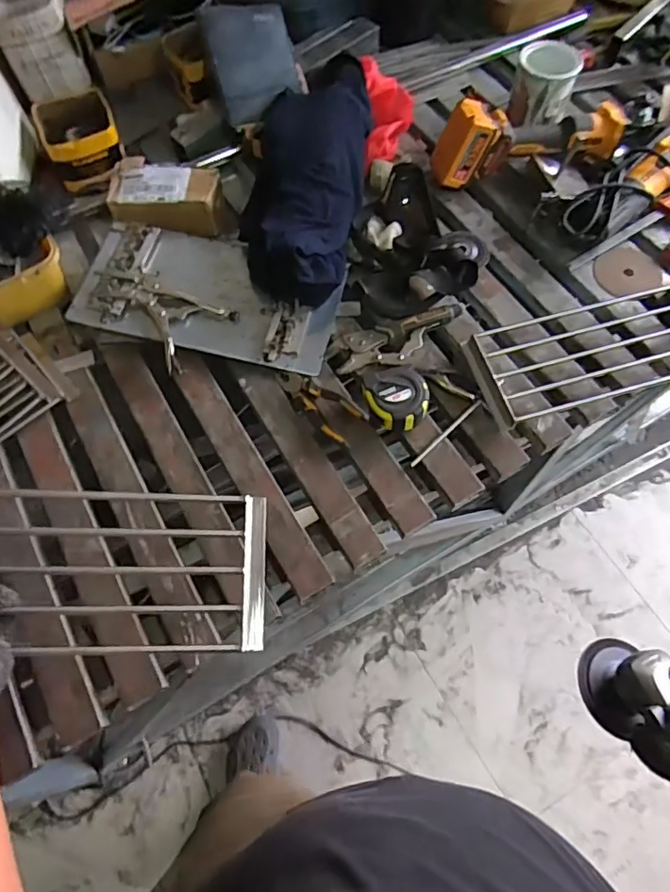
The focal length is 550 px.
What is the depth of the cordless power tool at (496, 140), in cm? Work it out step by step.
Edges: (431, 156), (628, 119)
Actual span parallel to the image plane ≈ 33.0 cm
Span in the image = √((628 - 431)² + (156 - 119)²) = 200 px
Depth = focal length · actual span / span in the image = 550 · 33.0 / 200 = 90.8 cm
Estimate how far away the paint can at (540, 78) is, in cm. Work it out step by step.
Edges: (545, 39), (545, 124)
Actual span parallel to the image plane ≈ 14.6 cm
Span in the image = 124 - 39 = 85 px
Depth = focal length · actual span / span in the image = 550 · 14.6 / 85 = 94.5 cm
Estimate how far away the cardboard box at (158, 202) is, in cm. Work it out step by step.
Edges: (108, 188), (225, 207)
Actual span parallel to the image plane ≈ 19.1 cm
Span in the image = √((225 - 108)² + (207 - 188)²) = 119 px
Depth = focal length · actual span / span in the image = 550 · 19.1 / 119 = 88.3 cm
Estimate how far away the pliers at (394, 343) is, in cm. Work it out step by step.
Edges: (326, 351), (461, 314)
Actual span parallel to the image plane ≈ 20.4 cm
Span in the image = √((461 - 326)² + (351 - 314)²) = 140 px
Depth = focal length · actual span / span in the image = 550 · 20.4 / 140 = 80.1 cm
